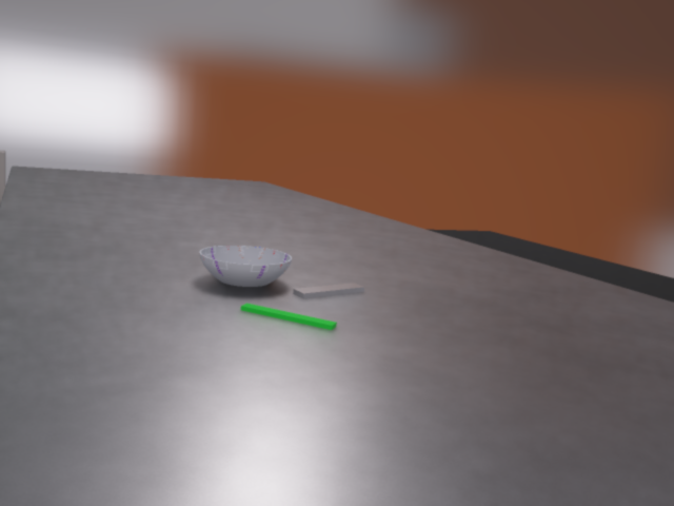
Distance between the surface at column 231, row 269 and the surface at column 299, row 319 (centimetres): 10.2
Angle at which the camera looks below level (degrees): 11
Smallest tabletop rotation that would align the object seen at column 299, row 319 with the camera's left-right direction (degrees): 21
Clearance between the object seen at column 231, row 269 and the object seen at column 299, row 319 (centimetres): 5.0
